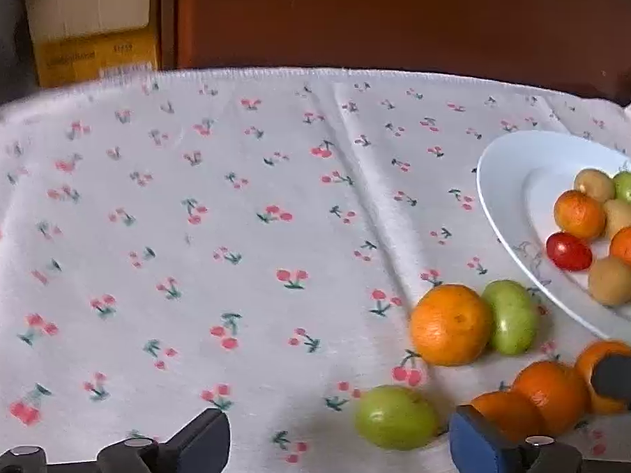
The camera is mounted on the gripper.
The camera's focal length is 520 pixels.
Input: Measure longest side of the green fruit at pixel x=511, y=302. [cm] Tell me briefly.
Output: About 3.4cm.
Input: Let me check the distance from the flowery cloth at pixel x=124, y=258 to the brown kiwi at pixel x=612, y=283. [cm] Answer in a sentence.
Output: They're about 24.1cm apart.
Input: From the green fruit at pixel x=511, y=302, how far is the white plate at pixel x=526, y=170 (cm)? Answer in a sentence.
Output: They're about 13.8cm apart.
